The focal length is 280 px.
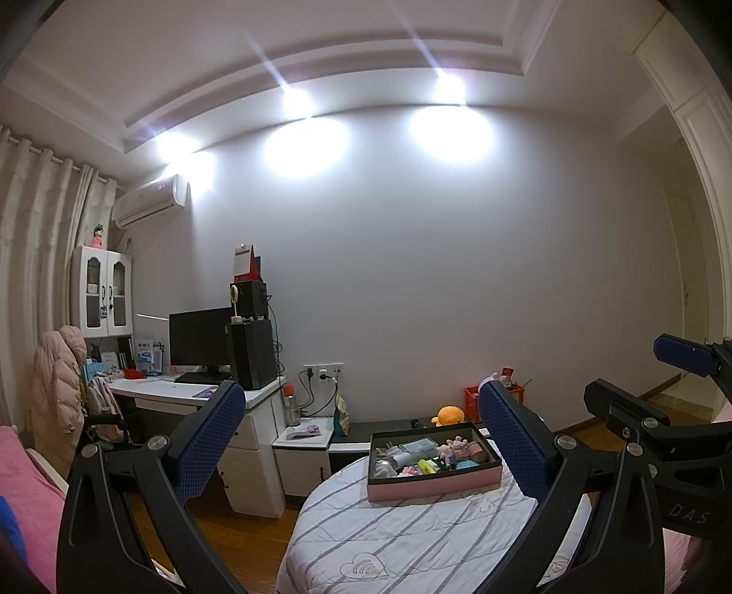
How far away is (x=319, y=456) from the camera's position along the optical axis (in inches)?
49.63

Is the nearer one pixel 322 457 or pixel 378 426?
pixel 322 457

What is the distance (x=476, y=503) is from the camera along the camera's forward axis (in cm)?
39.6

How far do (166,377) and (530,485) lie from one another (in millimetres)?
2197

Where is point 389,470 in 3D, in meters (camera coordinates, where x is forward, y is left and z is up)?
(0.514, -0.063, -0.358)

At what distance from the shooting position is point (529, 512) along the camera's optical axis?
0.317 metres

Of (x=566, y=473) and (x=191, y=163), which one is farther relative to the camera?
(x=191, y=163)

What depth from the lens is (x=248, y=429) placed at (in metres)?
1.143

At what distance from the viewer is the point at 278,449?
4.202 feet

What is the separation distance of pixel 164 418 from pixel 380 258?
212.4cm

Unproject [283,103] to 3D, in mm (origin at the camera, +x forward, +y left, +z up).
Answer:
(1564, 524, 1382)

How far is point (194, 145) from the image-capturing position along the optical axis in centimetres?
177.9

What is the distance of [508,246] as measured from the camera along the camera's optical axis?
5.296 ft

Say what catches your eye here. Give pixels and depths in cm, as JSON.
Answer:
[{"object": "striped white cloth", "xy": [389, 539], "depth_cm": 33.9}]

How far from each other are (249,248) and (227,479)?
1.288 m

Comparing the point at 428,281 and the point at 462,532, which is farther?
the point at 428,281

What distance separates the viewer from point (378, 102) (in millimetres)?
1689

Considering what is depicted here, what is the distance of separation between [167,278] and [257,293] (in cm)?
97.9
